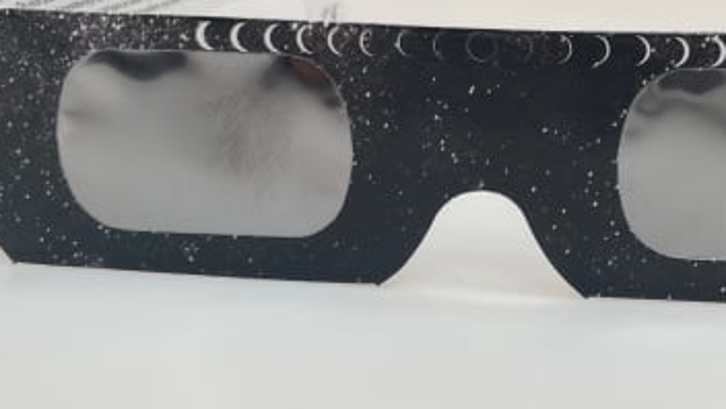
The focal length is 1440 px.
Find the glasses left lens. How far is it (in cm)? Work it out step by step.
Location: (205, 143)
Endpoints: (58, 129), (351, 158)
Size in pixels = sqrt((351 - 58)^2 + (158 - 129)^2) = 294 px
Real size ≈ 3.6 cm
Depth = focal length * real size / size in pixels = 1440 * 3.6 / 294 = 17.6 cm
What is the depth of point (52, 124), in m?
0.175
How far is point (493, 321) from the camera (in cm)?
16.7
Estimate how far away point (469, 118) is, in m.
0.171
